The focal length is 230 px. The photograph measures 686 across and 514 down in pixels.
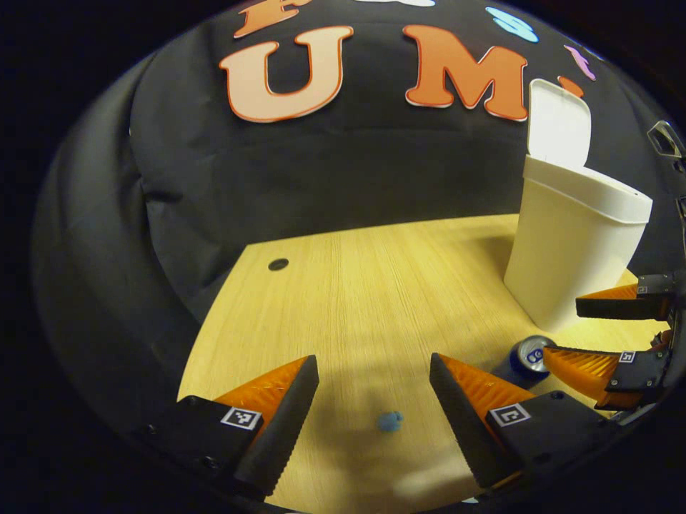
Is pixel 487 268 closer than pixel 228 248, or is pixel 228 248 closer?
pixel 487 268

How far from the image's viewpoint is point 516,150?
0.439 meters

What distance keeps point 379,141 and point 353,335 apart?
17.54 inches

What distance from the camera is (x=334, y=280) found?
0.431m

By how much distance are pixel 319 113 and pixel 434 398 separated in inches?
23.37

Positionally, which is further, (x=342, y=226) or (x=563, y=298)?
(x=342, y=226)

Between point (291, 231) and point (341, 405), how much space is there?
18.71 inches

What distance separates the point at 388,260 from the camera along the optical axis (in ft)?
1.509

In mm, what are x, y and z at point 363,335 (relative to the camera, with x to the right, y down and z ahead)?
(27, 128, 308)

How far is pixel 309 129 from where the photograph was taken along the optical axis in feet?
1.383

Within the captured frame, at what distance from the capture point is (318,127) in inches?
16.53

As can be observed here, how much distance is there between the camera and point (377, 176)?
501 millimetres

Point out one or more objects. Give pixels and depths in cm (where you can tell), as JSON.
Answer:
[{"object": "bin", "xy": [574, 243]}, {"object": "blue paper ball", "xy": [389, 420], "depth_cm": 18.5}]

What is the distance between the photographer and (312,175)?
49.4 cm

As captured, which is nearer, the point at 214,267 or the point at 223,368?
the point at 223,368

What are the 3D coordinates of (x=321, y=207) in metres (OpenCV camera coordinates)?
(-0.053, -0.138, 0.549)

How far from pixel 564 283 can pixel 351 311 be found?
1.070 feet

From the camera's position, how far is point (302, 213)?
1.824 feet
